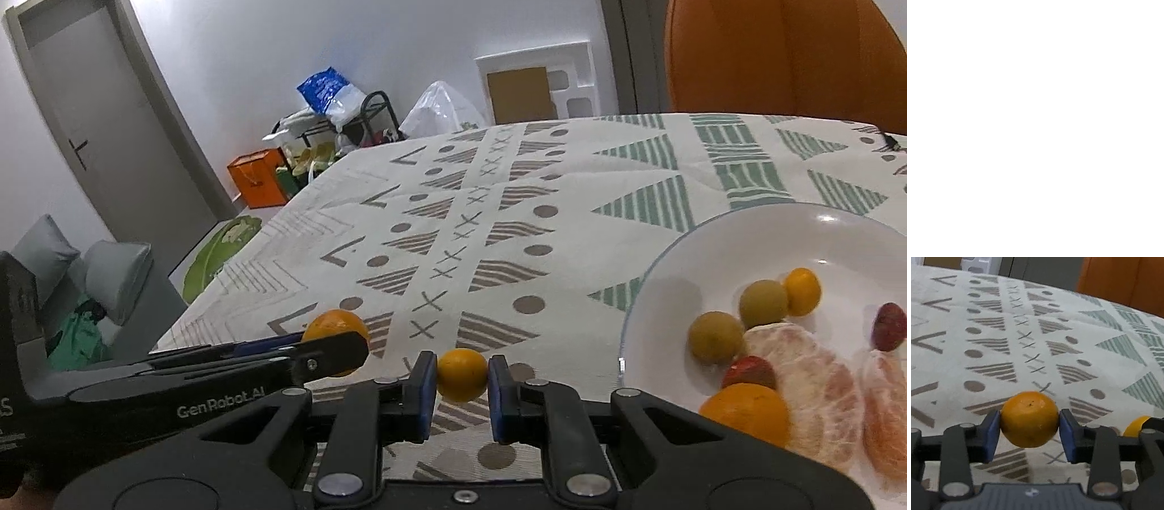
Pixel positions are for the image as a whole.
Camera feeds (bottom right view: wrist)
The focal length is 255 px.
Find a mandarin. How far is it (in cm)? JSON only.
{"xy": [1029, 419], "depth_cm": 13.1}
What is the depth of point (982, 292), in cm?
37.2
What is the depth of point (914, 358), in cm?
22.5
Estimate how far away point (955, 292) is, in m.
0.352
